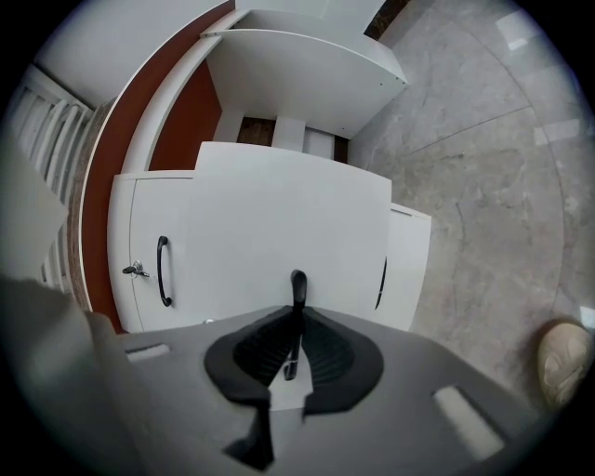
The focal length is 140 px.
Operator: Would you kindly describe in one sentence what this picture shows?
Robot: A wide-angle view from above a dark gripper shows white furniture with black handles and a key in a lock, standing on a grey floor.
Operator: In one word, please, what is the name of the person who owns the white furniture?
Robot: Unknown
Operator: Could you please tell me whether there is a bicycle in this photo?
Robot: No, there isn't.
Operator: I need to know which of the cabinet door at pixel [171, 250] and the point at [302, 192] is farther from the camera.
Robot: the cabinet door at pixel [171, 250]
